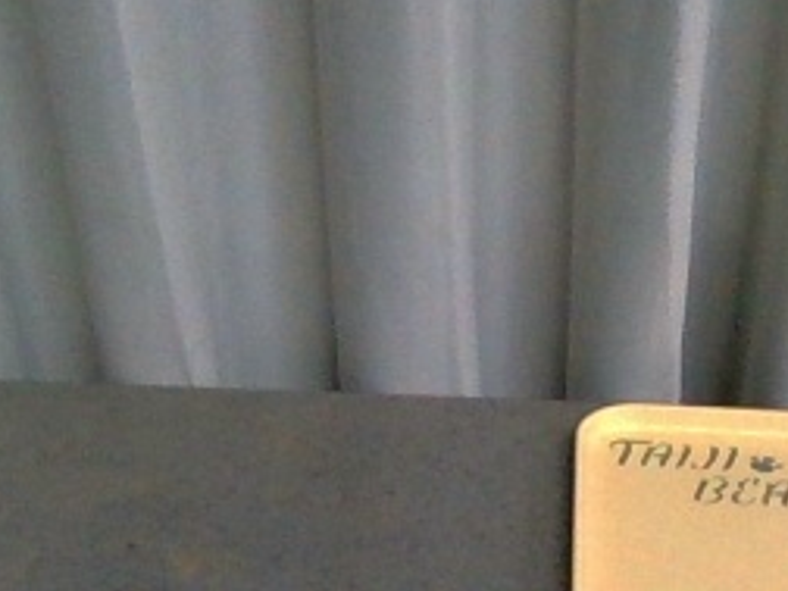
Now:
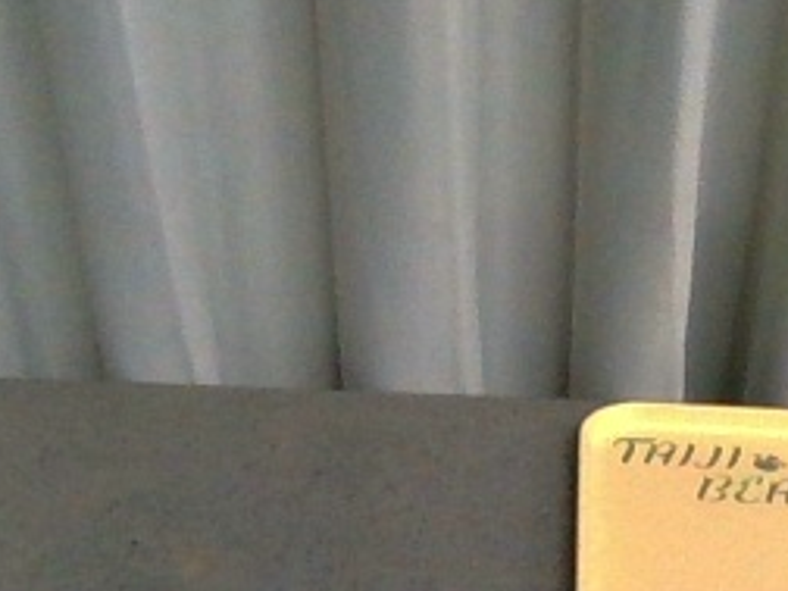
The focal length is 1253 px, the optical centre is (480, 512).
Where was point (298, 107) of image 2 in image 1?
[295, 110]
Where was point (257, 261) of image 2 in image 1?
[255, 263]
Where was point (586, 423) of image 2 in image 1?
[583, 425]
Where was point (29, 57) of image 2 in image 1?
[26, 61]
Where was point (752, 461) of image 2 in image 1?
[748, 462]
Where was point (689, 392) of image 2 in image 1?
[686, 393]
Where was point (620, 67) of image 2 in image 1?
[616, 69]
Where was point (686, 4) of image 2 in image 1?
[681, 6]
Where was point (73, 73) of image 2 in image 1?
[69, 76]
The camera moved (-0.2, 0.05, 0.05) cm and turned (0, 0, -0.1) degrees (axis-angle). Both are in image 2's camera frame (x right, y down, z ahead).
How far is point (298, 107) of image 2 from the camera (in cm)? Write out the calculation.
Match in image 1: (295, 110)
Lens distortion: small
With the camera's turn undone = (295, 110) rotated by (0, 0, 0.1) degrees = (296, 110)
Disparity in y = 110 - 107 = 3 px, too small to triangulate
Depth ≈ 62.8 cm
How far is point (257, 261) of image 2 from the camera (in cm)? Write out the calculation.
Match in image 1: (255, 263)
Lens distortion: small
With the camera's turn undone = (255, 263) rotated by (0, 0, 0.1) degrees = (255, 263)
Disparity in x = 255 - 257 = -2 px, too small to triangulate
Depth ≈ 67.5 cm
